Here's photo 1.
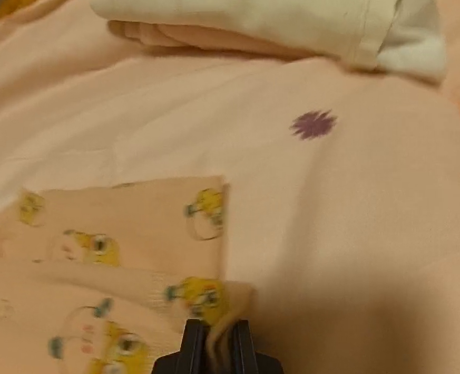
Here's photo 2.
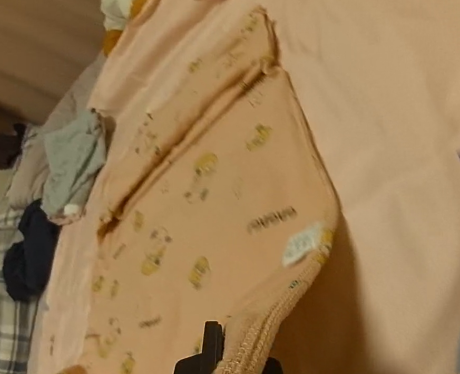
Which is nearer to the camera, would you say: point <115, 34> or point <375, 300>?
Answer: point <375, 300>
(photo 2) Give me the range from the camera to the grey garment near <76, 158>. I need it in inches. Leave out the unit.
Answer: 27.7
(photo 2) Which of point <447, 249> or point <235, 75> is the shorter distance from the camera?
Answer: point <447, 249>
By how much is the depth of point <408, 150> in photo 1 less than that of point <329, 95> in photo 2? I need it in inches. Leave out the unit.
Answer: 1.7
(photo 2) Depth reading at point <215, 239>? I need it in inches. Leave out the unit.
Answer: 8.7
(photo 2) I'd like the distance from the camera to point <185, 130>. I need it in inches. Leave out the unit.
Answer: 13.4
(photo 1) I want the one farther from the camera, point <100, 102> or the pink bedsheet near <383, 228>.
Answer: point <100, 102>
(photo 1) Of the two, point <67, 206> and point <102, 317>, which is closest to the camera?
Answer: point <102, 317>
